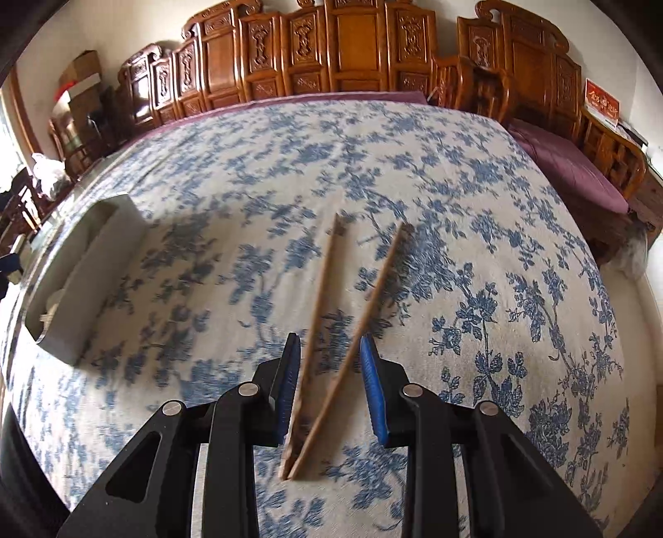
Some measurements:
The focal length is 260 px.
* **the point at column 412, row 164 range from camera:** 278 mm
* **the point at column 501, row 353 range from camera:** 139 mm
* **the point at column 301, row 121 range from camera:** 402 mm
* **the point at column 175, row 86 range from camera:** 977 mm
* **the point at column 331, row 125 range from camera:** 375 mm
* **the point at column 138, row 345 range from camera:** 166 mm
* **the point at column 462, row 115 distance from viewpoint:** 407 mm
* **the point at column 331, row 125 to the point at column 138, row 345 straight line:** 414 mm
